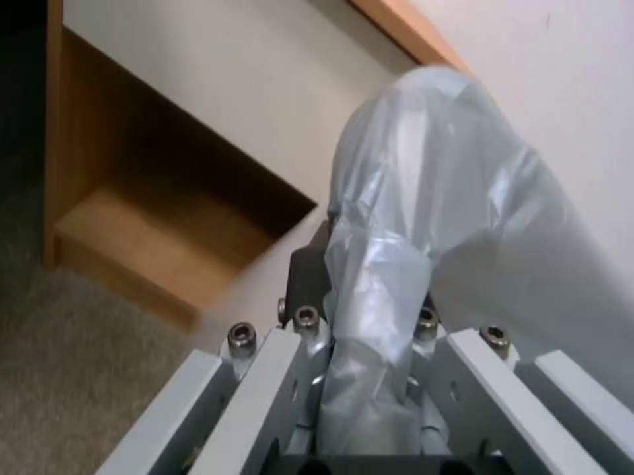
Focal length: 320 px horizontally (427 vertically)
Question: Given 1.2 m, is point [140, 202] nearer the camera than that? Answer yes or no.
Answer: Yes

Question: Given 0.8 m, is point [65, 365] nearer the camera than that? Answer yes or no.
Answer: Yes

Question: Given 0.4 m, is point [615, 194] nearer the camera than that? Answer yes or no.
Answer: No

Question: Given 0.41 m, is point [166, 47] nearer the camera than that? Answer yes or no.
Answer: Yes

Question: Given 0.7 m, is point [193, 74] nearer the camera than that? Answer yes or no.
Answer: Yes

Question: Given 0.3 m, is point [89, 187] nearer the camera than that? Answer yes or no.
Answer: No

